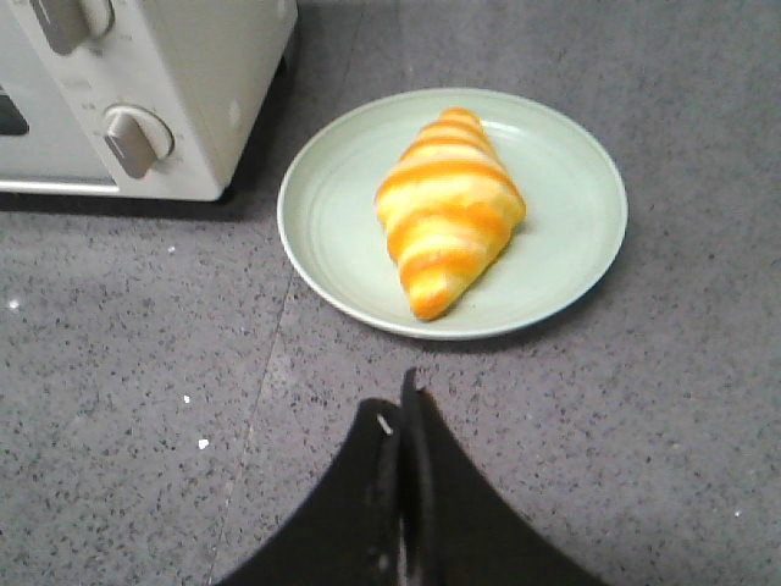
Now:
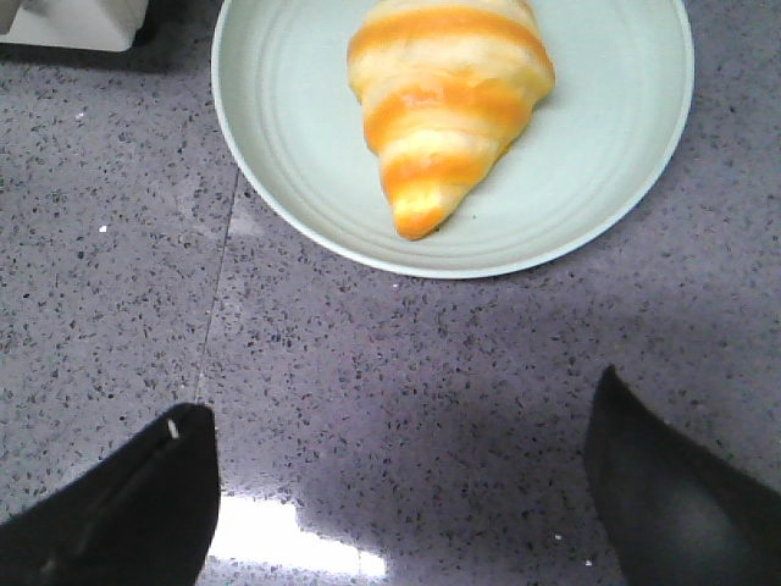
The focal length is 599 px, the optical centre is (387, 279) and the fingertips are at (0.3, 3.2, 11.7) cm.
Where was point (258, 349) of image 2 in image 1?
[299, 408]
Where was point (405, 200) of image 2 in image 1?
[419, 286]
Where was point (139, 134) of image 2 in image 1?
[215, 260]
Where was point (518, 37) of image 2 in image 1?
[495, 176]
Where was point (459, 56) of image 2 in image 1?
[454, 187]
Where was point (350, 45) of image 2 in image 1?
[377, 192]
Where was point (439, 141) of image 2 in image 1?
[443, 242]
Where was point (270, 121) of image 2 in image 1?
[316, 246]
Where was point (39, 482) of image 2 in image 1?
[103, 521]
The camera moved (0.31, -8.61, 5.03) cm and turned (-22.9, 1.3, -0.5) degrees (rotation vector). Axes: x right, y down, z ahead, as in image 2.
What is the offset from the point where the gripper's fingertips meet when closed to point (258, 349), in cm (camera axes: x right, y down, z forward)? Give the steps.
In image 1: (299, 408)
Lens distortion: small
With the camera's turn undone = (299, 408) rotated by (22.9, -1.3, 0.5) degrees = (285, 164)
Shift in y = 164 - 349 = -185 px
Pixels from centre = 164 - 279 = -115 px
Depth = (focal length * move down - pixels from centre * move ahead) / shift = (599 * (-8.61) - (-115) * 5.03) / (-185) = (-5157.39 - (-578.45)) / (-185) = -4578.94 / (-185) = 24.8 cm
Right of the camera = (x - centre x) * depth / focal length = (258 - 387) * 24.8 / 599 = -5.3 cm
Down from the camera = (y - centre y) * depth / focal length = (349 - 279) * 24.8 / 599 = 2.9 cm
Offset = (right, down, depth) - fingertips = (-5.3, 2.9, 24.8) - (0.3, 3.2, 11.7) = (-5.6, -0.3, 13.1) cm
Would the fingertips close on that exact spot? no
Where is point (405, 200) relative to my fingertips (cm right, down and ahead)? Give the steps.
In image 1: (419, 286)
Lens distortion: small
With the camera's turn undone = (419, 286) rotated by (22.9, -1.3, 0.5) degrees = (408, 35)
Shift in y = 35 - 200 = -165 px
Pixels from centre = 35 - 279 = -244 px
Depth = (focal length * move down - pixels from centre * move ahead) / shift = (599 * (-8.61) - (-244) * 5.03) / (-165) = (-5157.39 - (-1227.32)) / (-165) = -3930.07 / (-165) = 23.8 cm
Right of the camera = (x - centre x) * depth / focal length = (405 - 387) * 23.8 / 599 = 0.7 cm
Down from the camera = (y - centre y) * depth / focal length = (200 - 279) * 23.8 / 599 = -3.1 cm
Offset = (right, down, depth) - fingertips = (0.7, -3.1, 23.8) - (0.3, 3.2, 11.7) = (0.4, -6.3, 12.1) cm
Would the fingertips close on that exact spot? no
